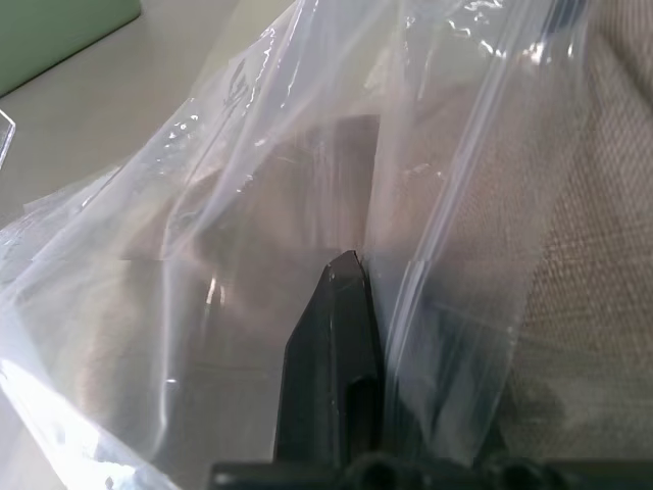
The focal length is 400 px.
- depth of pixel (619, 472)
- Approx. 4.8cm
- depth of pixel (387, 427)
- Approx. 6.3cm
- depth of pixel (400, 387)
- Approx. 6.5cm
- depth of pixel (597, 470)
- Approx. 4.7cm
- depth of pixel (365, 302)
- Approx. 7.3cm
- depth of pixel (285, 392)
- Approx. 6.4cm
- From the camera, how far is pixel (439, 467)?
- Approx. 4.9cm
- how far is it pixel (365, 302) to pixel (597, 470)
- Approx. 4.0cm
